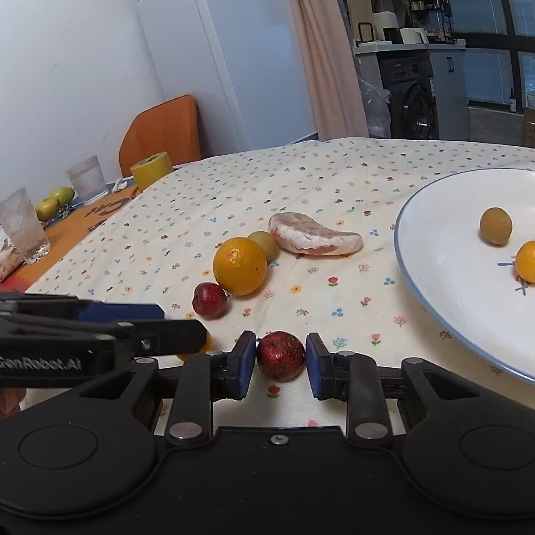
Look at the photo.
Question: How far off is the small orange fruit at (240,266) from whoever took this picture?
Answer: 20.7 cm

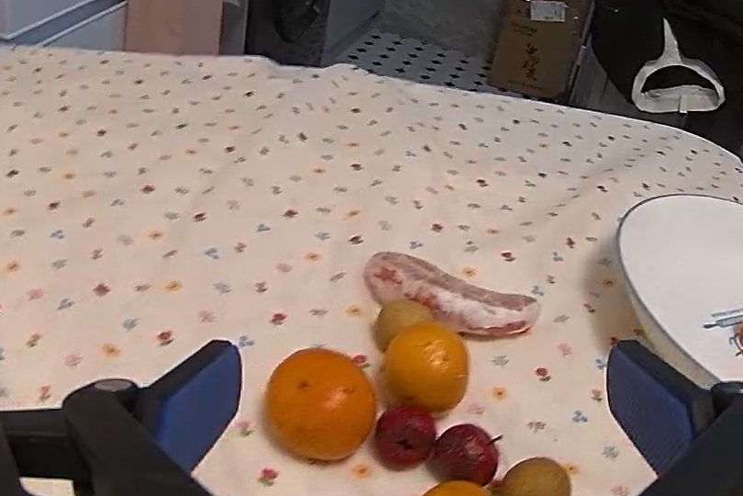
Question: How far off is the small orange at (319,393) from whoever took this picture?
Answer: 23.7 cm

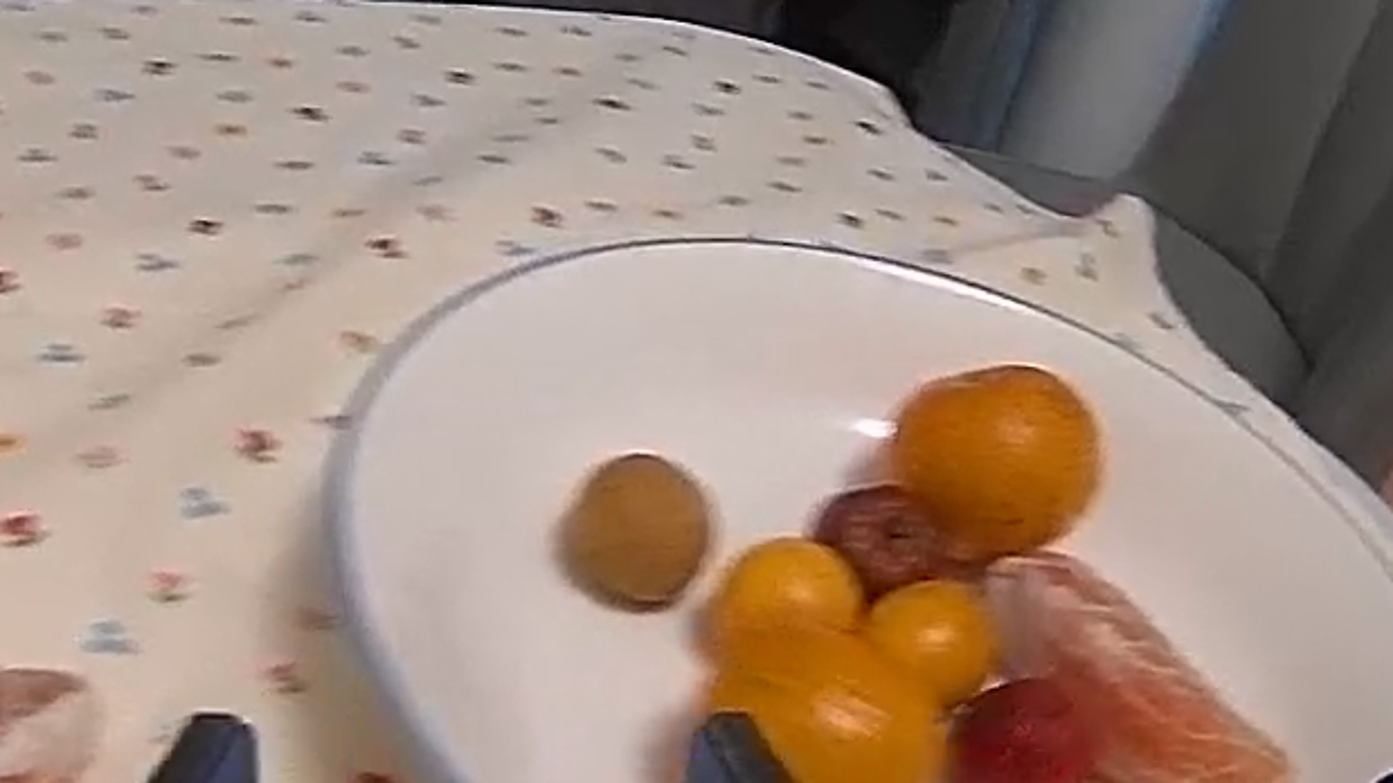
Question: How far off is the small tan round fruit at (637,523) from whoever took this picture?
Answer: 29.2 cm

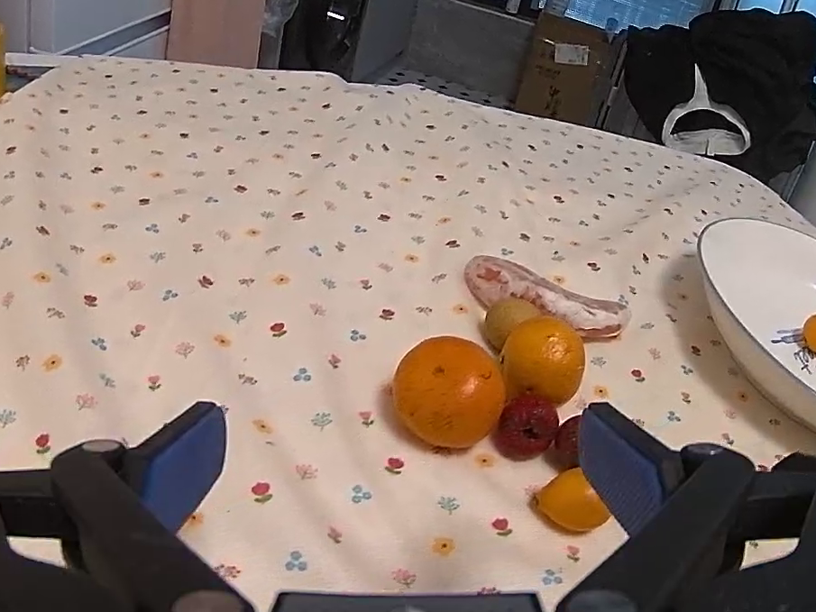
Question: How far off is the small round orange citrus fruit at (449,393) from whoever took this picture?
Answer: 24.1 cm

